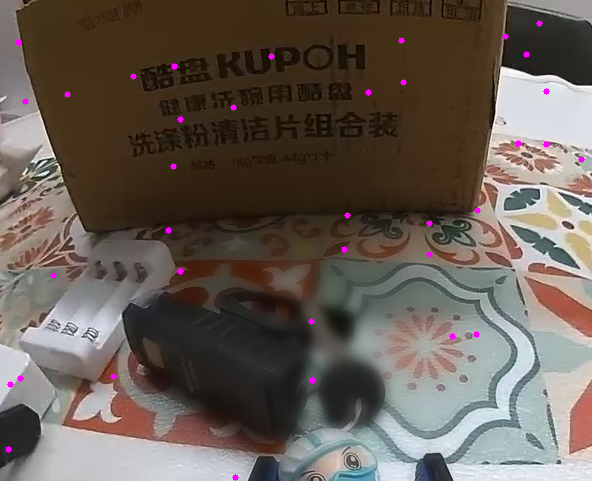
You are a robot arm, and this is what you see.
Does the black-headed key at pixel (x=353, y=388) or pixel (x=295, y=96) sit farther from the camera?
pixel (x=295, y=96)
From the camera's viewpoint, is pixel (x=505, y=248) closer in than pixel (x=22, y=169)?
yes
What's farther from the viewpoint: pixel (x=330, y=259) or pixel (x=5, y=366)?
pixel (x=330, y=259)
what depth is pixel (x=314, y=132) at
20.5 centimeters
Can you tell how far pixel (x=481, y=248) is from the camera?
20.1 centimeters
